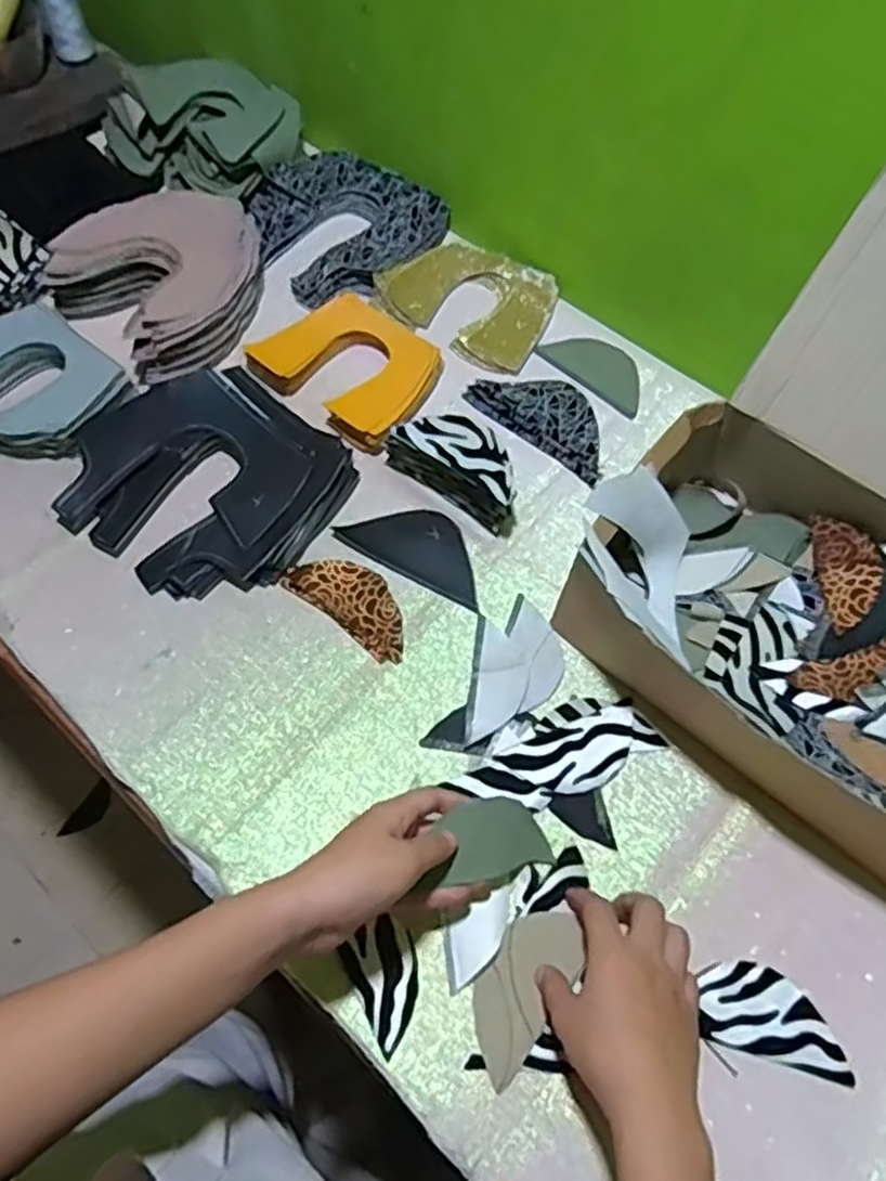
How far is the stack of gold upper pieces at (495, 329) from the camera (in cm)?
77.5
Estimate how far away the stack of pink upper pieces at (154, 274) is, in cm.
73.8
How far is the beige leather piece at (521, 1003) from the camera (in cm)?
48.0
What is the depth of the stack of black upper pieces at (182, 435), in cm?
64.6
